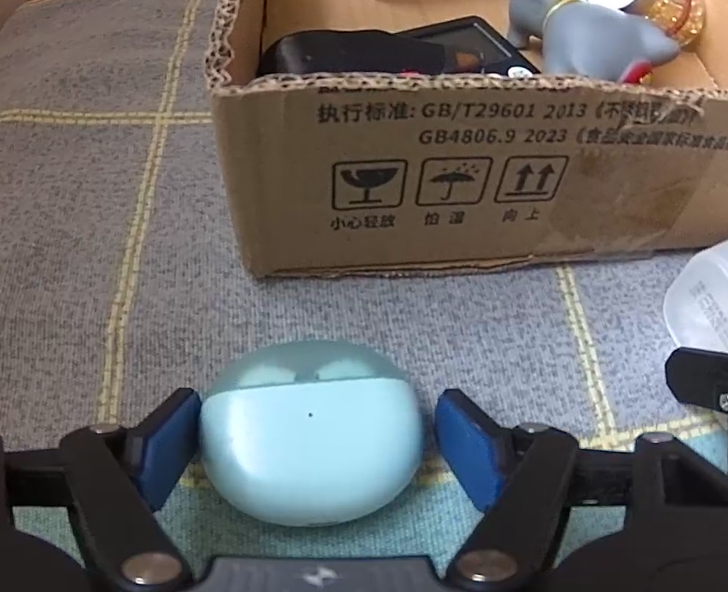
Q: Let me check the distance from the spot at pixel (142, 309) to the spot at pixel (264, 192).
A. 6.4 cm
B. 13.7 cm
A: A.
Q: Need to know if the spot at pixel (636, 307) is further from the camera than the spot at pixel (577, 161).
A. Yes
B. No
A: A.
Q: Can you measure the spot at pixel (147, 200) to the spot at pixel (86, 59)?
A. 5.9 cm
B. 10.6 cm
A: B.
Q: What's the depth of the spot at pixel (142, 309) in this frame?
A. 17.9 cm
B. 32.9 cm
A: A.
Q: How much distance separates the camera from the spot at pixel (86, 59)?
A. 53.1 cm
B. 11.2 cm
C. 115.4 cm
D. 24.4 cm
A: D.
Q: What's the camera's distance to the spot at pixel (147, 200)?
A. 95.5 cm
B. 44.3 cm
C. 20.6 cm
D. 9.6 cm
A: C.
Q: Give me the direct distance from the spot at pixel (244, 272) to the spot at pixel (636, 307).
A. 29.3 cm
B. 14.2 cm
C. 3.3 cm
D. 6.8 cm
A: B.
